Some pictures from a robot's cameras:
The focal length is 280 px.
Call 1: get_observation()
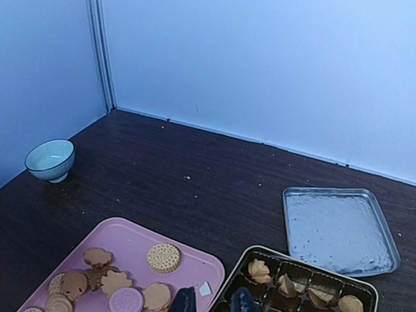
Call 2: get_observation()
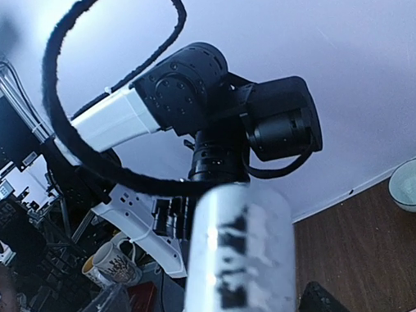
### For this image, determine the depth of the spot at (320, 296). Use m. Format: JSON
{"result_m": 0.077}

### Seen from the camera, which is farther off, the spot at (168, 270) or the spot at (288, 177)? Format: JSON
{"result": "spot at (288, 177)"}

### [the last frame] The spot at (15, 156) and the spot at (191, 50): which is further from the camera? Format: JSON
{"result": "spot at (15, 156)"}

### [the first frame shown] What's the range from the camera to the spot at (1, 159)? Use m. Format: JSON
{"result_m": 0.549}

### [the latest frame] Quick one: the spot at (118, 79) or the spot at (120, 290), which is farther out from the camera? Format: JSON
{"result": "spot at (118, 79)"}

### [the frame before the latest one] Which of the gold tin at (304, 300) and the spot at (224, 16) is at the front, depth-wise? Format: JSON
{"result": "gold tin at (304, 300)"}

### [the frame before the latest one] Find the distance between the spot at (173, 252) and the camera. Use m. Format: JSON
{"result_m": 0.381}

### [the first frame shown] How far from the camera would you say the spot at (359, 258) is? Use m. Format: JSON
{"result_m": 0.366}

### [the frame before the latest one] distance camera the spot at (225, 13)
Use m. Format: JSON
{"result_m": 0.537}

